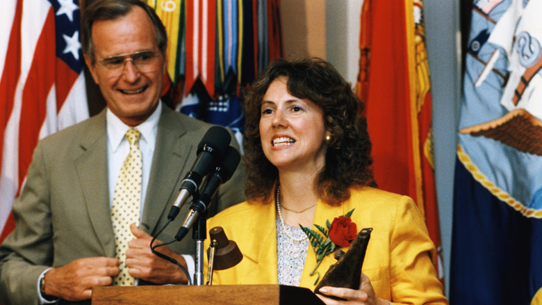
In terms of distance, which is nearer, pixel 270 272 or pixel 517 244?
pixel 270 272

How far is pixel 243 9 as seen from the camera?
635 cm

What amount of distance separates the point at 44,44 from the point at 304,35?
1700 millimetres

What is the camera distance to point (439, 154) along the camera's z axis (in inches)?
260

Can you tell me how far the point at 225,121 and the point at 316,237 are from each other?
7.08ft

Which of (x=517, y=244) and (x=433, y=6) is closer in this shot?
(x=517, y=244)

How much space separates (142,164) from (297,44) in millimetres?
1992

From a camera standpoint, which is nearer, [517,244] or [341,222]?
[341,222]

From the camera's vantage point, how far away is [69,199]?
558 centimetres

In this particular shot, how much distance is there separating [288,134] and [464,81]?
1.37 metres

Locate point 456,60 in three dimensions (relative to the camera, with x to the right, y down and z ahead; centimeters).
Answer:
(99, -49, 662)

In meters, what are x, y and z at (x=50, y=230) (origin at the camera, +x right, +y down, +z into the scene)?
(-1.02, 0.36, 5.69)

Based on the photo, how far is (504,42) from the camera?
5.52 m

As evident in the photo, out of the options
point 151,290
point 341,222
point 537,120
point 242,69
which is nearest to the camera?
point 151,290

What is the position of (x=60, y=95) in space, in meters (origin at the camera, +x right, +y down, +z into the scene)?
(-1.12, -0.30, 6.54)

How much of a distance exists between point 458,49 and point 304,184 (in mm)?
2118

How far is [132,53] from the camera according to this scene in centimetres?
582

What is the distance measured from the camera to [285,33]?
24.3 ft

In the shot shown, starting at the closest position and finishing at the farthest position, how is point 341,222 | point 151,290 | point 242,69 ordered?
point 151,290 → point 341,222 → point 242,69

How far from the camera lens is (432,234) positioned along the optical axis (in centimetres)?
581

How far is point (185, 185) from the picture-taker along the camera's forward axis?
324 centimetres

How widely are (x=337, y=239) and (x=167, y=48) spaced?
97.3 inches

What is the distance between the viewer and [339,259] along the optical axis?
3332mm
